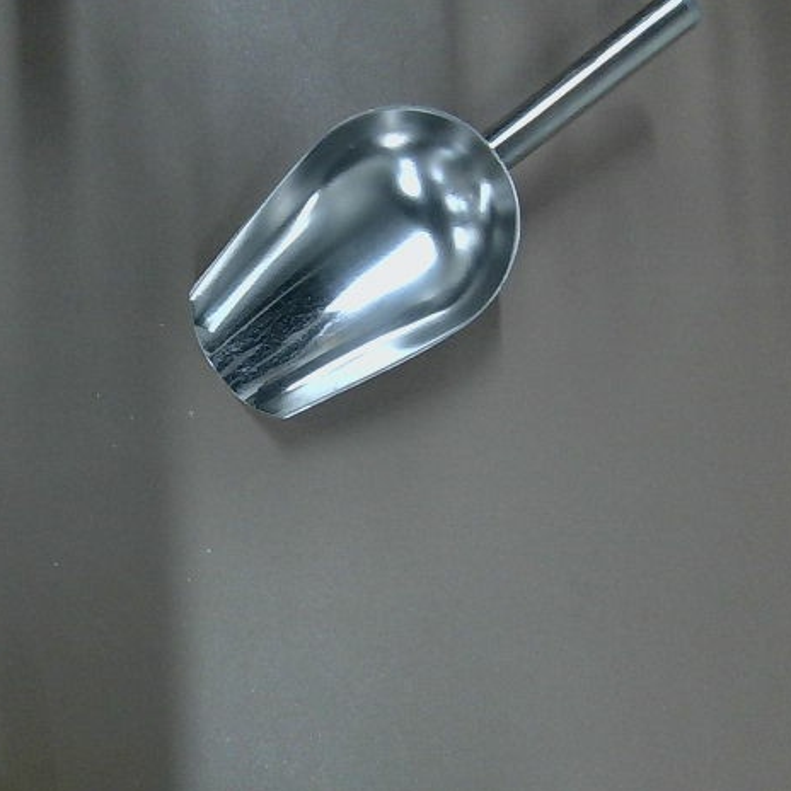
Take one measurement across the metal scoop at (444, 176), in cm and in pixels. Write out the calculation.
Real size ≈ 8.1 cm
Endpoints: (377, 109), (517, 249)
Apparent size = √((517 - 377)² + (249 - 109)²) = 198 px
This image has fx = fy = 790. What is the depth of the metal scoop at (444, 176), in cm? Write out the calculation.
Distance = focal length · real size / apparent size = 790 · 8.1 / 198 = 32.3 cm
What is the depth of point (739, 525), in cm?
35.3
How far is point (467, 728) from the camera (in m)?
0.356
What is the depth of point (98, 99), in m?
0.360
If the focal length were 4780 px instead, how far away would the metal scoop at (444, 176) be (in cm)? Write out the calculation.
Distance = focal length · real size / apparent size = 4780 · 8.1 / 198 = 195.5 cm
